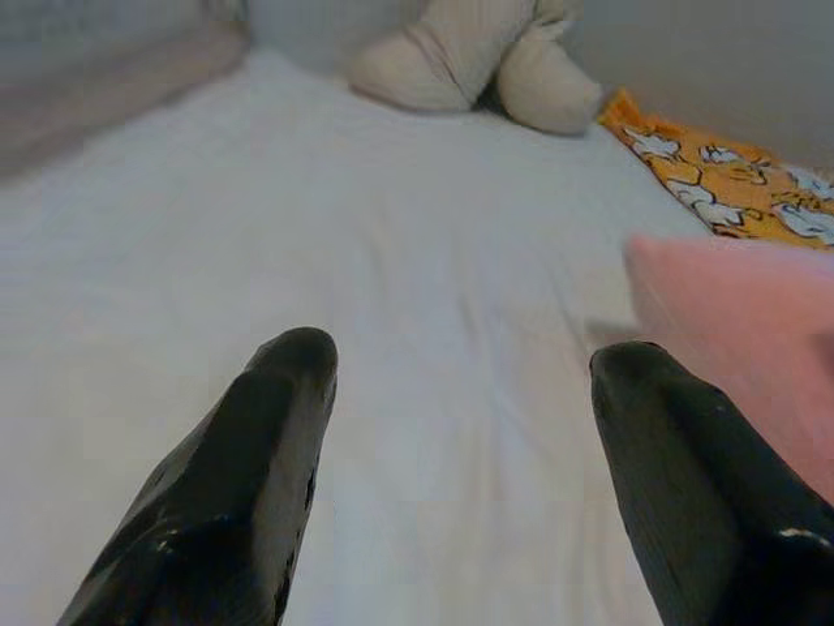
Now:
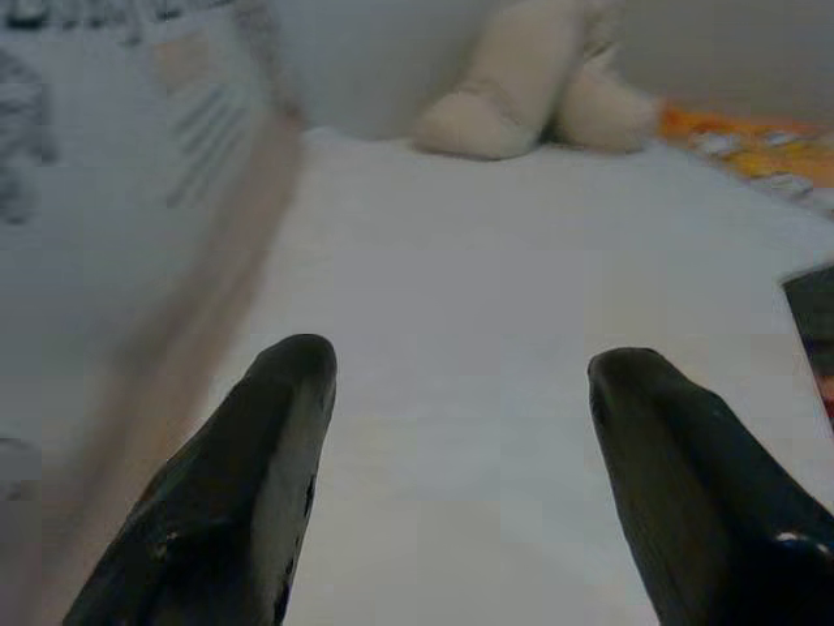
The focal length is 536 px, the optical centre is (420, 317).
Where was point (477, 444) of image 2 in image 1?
[107, 327]
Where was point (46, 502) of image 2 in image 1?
out of view
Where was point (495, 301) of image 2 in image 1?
[274, 223]
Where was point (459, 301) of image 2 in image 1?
[237, 215]
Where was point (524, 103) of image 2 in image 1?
[462, 61]
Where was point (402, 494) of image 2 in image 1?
out of view
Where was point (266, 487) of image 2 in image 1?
on the gripper
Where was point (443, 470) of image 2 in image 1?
[46, 339]
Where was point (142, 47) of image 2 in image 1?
out of view
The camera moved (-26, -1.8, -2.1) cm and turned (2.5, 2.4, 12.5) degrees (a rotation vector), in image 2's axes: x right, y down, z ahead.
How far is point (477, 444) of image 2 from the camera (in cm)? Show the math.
Same point in image 1: (107, 327)
Lens distortion: small
Corrected for the turn = (107, 327) rotated by (-2.5, -2.4, -12.5) degrees = (87, 423)
Shift in x = 87 - 477 = -390 px
Pixels from centre = 87 - 420 = -333 px
Depth = (focal length · move right - pixels from centre · move ahead) / shift = (536 · (-26) - (-333) · (-2.1)) / (-390) = (-13936 - 699.3) / (-390) = -14635.3 / (-390) = 37.5 cm
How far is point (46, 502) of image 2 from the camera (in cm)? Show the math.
Same point in image 1: out of view, so can't triangulate
Depth ≈ 24.1 cm
